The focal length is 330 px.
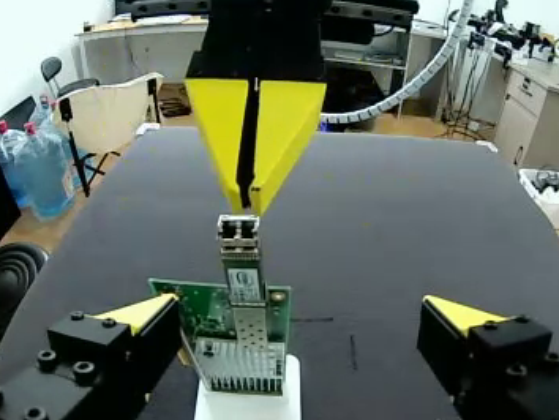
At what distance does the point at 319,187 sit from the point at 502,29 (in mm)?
1863

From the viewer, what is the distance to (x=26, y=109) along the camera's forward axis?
168.6 centimetres

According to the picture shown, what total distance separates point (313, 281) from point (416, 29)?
2.35 metres

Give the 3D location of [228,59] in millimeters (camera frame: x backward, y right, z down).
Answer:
(-125, -22, -61)

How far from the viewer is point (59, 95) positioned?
1.79 m

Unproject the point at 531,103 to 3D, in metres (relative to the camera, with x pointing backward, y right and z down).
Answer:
(-1.361, 1.374, -0.553)

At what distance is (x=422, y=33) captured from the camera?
198.7 cm

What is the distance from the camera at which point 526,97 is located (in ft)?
4.56

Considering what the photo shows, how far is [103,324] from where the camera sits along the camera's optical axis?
0.07 meters

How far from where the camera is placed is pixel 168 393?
0.762 ft

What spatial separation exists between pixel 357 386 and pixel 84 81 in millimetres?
2583

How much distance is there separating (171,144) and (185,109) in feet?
7.55

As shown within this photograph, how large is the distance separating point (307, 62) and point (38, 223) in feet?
6.19

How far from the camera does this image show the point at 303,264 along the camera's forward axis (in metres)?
0.35

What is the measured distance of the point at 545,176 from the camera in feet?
4.79

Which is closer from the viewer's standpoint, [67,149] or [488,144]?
[488,144]

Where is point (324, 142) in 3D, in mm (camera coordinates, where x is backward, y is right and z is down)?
(-549, 76, -113)

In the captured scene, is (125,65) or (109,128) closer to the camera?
(109,128)

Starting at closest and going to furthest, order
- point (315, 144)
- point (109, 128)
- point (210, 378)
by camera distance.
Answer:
1. point (210, 378)
2. point (315, 144)
3. point (109, 128)

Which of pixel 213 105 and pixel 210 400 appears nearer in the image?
pixel 213 105

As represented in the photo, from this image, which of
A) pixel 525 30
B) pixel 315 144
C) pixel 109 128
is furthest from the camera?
pixel 525 30

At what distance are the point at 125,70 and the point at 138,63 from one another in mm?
137

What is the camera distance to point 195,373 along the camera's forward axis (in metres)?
0.25
